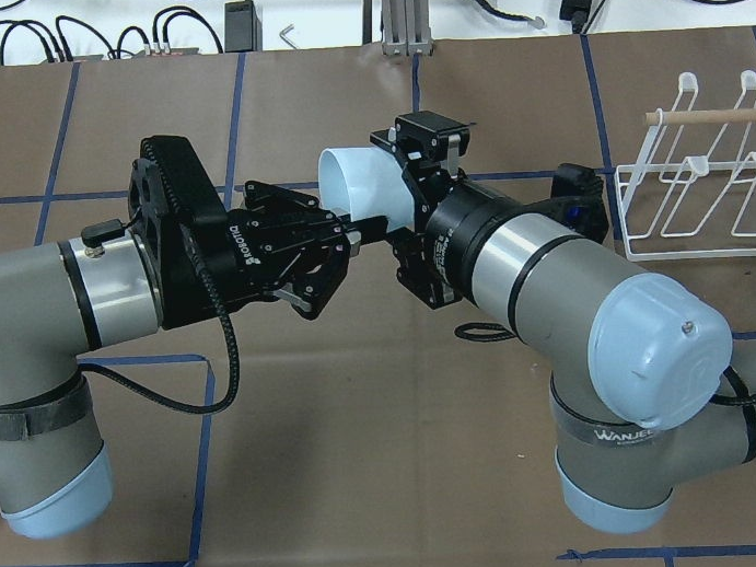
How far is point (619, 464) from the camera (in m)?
0.47
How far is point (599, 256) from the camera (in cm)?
44.2
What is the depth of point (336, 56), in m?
1.08
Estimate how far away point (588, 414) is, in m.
0.45
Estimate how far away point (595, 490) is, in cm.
49.3
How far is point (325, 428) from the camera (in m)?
0.85
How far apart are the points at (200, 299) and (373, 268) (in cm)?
43.7
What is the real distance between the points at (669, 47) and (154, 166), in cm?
83.7
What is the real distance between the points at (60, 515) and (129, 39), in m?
0.94
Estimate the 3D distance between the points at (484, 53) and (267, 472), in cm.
64.7
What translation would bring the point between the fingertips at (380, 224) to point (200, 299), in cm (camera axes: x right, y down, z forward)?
-11.8, 6.6, -8.7
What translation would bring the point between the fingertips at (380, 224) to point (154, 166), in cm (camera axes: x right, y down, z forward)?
-13.4, -1.1, -13.6
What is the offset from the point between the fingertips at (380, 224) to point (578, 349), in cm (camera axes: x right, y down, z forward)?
11.5, 10.1, -18.0
